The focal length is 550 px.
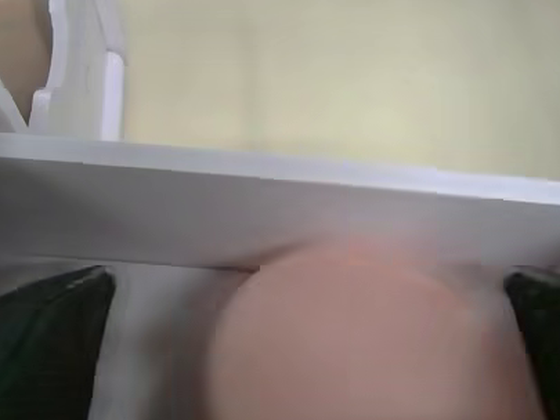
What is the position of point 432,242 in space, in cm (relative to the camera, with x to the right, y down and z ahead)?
(2.9, 0.6, 10.5)

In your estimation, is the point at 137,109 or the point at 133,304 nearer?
the point at 133,304

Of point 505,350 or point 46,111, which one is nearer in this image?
point 505,350

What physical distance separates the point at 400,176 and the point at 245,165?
26mm

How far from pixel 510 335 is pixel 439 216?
25 mm

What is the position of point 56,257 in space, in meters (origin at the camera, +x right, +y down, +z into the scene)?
(-0.045, 0.010, 0.108)

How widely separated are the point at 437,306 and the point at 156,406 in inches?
2.12

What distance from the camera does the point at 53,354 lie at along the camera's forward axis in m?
0.070

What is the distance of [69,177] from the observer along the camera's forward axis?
0.293 ft

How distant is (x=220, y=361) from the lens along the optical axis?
0.085 m

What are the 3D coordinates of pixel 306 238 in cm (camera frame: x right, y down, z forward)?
(0.5, 0.5, 10.3)

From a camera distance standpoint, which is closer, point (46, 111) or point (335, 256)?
point (335, 256)

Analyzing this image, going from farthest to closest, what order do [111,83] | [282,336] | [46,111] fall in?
[111,83] → [46,111] → [282,336]

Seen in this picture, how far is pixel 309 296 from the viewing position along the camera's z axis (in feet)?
0.301

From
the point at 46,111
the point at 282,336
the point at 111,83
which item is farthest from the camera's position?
the point at 111,83

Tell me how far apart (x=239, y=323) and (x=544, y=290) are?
0.049 metres

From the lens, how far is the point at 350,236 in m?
0.103

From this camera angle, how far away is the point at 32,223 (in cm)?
10.0

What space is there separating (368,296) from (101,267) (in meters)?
0.050

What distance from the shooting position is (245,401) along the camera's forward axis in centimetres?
8.1

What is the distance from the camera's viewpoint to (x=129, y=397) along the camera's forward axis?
0.323 feet

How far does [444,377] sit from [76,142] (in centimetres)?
7.1

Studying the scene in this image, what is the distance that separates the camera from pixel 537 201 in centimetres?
9.6
